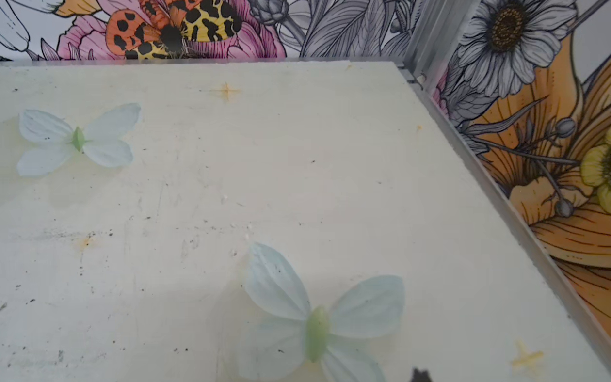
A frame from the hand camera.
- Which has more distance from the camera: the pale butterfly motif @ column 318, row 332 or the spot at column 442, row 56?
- The spot at column 442, row 56
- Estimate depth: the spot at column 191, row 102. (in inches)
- ~12.1 inches
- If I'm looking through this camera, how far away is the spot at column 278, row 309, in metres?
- ~0.196 metres
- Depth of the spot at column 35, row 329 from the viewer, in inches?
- ~6.2 inches
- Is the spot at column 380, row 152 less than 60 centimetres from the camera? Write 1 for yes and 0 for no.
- 1
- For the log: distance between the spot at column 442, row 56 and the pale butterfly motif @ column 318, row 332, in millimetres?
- ~358 millimetres
